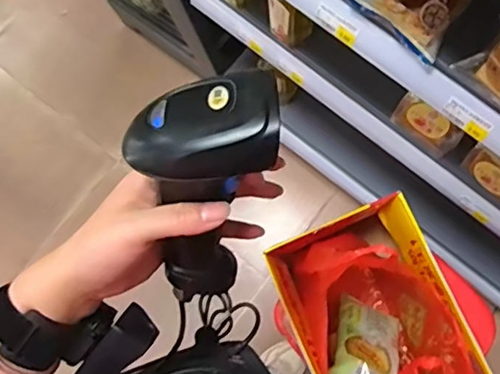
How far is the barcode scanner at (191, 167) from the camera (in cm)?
32.8
